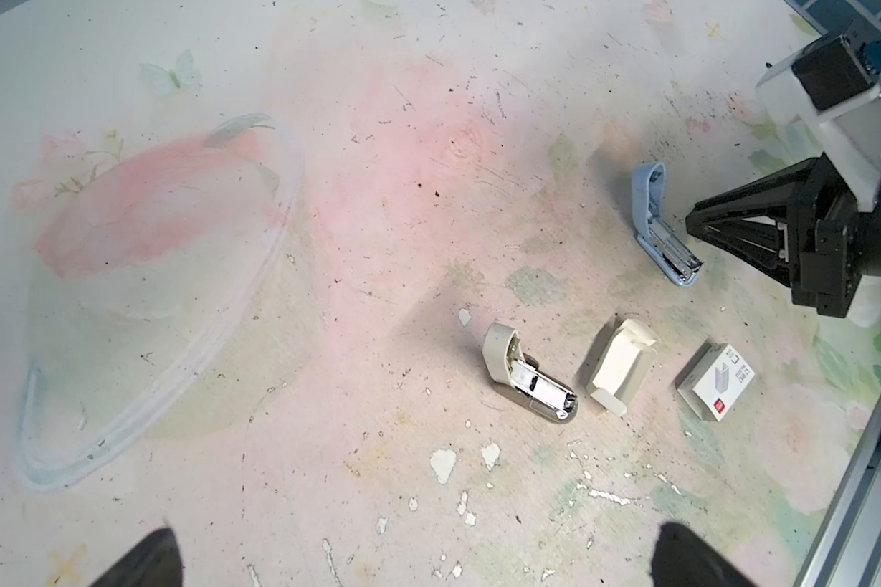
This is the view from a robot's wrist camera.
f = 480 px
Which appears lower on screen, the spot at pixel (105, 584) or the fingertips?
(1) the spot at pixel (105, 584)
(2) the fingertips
(1) the spot at pixel (105, 584)
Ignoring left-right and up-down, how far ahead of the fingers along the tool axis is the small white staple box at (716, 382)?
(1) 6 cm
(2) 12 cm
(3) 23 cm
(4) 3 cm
(3) 23 cm
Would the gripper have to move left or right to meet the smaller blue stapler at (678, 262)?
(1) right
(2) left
(1) right
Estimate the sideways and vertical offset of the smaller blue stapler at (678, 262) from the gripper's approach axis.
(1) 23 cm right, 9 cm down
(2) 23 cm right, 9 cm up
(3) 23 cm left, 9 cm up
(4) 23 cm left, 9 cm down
(1) 23 cm right, 9 cm down
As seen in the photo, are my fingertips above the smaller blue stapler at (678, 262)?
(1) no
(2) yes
(1) no
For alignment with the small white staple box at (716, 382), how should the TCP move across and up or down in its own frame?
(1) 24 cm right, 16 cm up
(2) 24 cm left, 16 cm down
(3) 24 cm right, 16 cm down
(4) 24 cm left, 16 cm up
(3) 24 cm right, 16 cm down
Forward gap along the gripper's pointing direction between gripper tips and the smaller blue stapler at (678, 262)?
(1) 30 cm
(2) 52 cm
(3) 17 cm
(1) 30 cm
